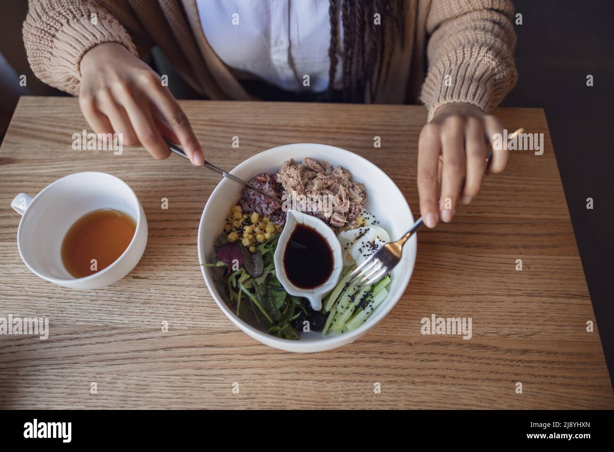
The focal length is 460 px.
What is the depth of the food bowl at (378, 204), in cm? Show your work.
Edge pixels: (196, 247), (417, 247)
True span ≈ 21.0 cm
Span in pixels = 417 − 196 = 221 px
Distance from the camera = focal length × true span / span in pixels = 460 × 21.0 / 221 = 43.7 cm
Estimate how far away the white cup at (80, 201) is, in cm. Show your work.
Edge pixels: (17, 230), (148, 230)
True span ≈ 12.5 cm
Span in pixels = 148 − 17 = 131 px
Distance from the camera = focal length × true span / span in pixels = 460 × 12.5 / 131 = 43.9 cm
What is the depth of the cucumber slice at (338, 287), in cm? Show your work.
Edge pixels: (354, 265), (324, 313)
True span ≈ 5.3 cm
Span in pixels = √((354 − 324)² + (313 − 265)²) = 57 px
Distance from the camera = focal length × true span / span in pixels = 460 × 5.3 / 57 = 42.8 cm
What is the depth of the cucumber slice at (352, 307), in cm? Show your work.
Edge pixels: (365, 286), (331, 331)
True span ≈ 5.2 cm
Span in pixels = √((365 − 331)² + (331 − 286)²) = 56 px
Distance from the camera = focal length × true span / span in pixels = 460 × 5.2 / 56 = 42.7 cm
